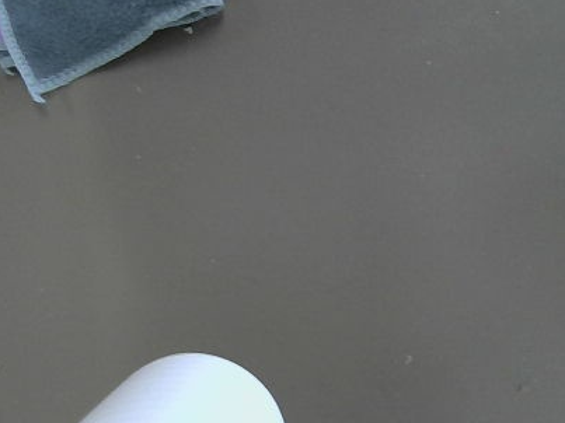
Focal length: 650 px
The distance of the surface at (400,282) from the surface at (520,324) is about 5.3 cm.
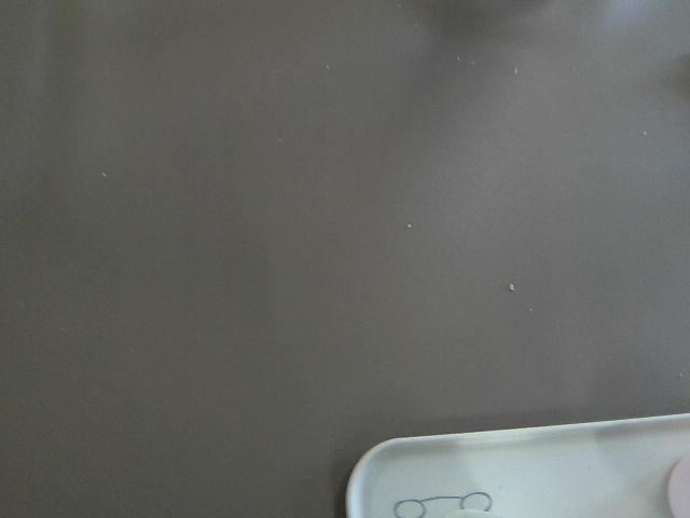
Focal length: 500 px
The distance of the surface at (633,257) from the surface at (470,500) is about 18.5 cm.
